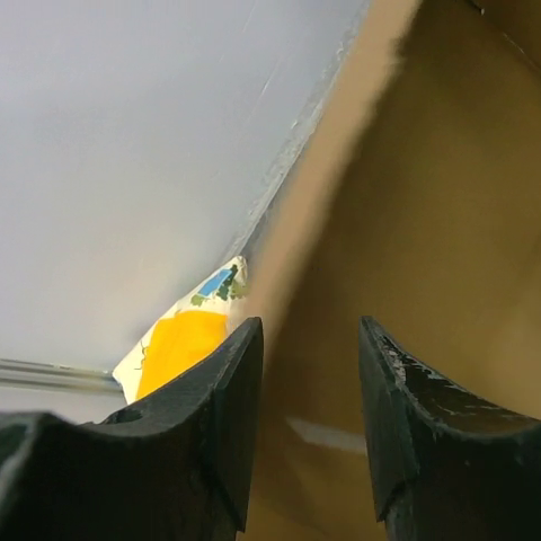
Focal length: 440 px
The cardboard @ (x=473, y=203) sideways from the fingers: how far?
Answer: Right by 10.6cm.
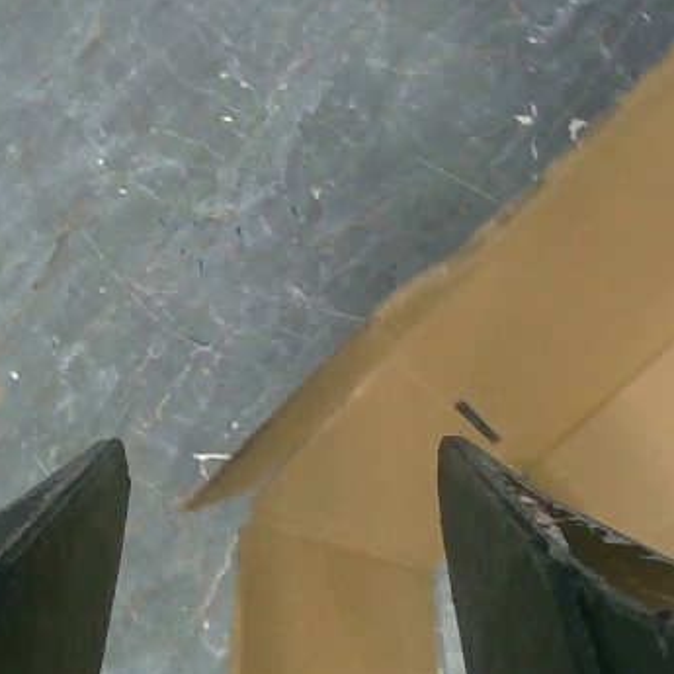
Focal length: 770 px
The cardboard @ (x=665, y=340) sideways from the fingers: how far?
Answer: Right by 17.6cm.
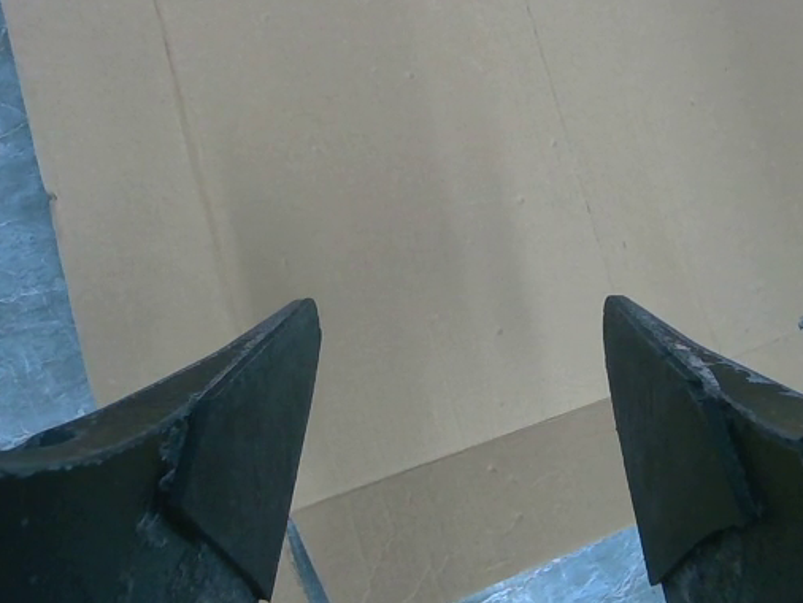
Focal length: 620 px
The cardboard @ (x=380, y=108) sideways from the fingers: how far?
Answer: Left by 3.7cm.
